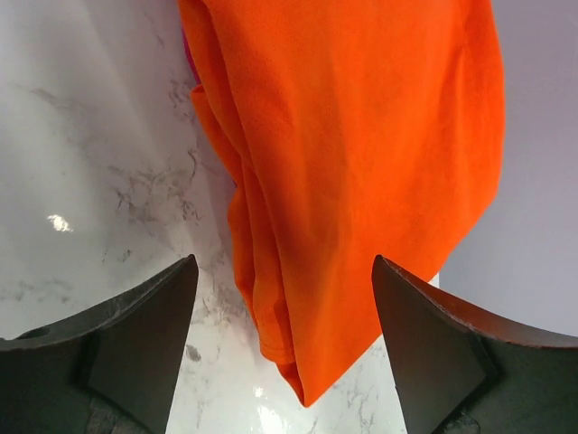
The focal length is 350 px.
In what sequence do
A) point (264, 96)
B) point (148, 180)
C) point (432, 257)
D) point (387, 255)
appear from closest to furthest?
point (264, 96), point (148, 180), point (387, 255), point (432, 257)

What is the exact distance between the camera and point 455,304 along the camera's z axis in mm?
94

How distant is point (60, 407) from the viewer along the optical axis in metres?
0.063

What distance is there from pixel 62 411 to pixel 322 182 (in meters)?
0.102

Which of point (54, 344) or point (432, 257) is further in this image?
point (432, 257)

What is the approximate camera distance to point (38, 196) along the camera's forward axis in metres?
0.123

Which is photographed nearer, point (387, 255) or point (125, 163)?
point (125, 163)

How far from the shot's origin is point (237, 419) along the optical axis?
20.6 centimetres

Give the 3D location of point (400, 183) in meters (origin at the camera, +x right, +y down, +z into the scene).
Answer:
(0.062, -0.019, 0.195)

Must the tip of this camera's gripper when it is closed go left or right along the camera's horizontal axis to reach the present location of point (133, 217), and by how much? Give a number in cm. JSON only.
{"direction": "left", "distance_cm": 6.2}

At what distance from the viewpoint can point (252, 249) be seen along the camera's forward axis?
0.143 m

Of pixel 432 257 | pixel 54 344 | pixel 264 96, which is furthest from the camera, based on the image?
pixel 432 257

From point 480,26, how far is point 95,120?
23.3 centimetres

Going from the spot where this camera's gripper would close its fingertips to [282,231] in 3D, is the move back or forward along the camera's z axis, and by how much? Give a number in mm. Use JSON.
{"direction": "back", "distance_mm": 19}

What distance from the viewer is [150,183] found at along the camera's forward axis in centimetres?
15.0

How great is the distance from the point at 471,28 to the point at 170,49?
190 millimetres

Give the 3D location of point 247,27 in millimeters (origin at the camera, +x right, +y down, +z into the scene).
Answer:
(-11, -52, 96)

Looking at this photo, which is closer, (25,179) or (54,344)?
(54,344)

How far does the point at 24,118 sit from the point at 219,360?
0.142 meters

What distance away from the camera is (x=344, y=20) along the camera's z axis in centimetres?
13.6

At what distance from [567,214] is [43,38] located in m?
0.418

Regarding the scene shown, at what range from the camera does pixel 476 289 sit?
0.432 m

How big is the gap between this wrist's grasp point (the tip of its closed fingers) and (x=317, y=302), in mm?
23

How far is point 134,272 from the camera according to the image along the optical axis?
15.1 cm

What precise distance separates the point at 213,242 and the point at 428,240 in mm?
132

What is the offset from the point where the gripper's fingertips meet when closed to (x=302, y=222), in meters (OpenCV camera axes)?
(0.008, -0.019, -0.016)

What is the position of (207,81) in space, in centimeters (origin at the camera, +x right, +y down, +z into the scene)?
(-2.3, -4.0, 10.3)
